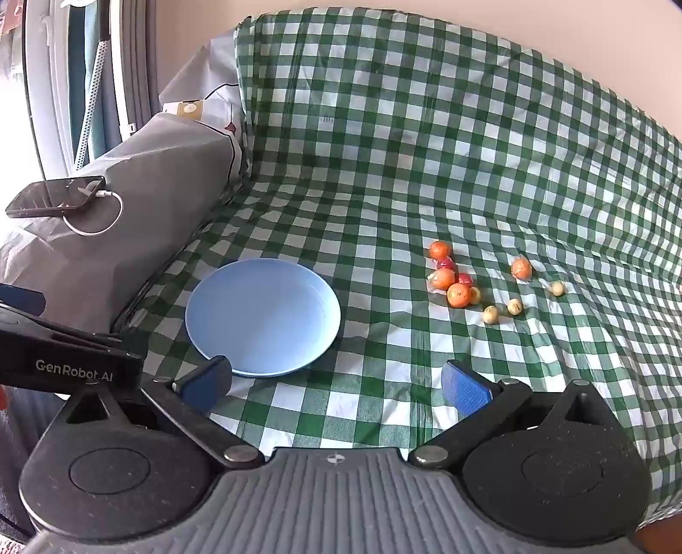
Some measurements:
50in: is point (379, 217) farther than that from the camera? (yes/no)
no
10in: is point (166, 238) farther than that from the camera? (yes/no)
yes
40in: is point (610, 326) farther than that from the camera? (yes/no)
no
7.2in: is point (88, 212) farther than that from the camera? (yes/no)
yes
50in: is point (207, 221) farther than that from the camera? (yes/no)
no
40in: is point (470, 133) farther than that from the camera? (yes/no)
no
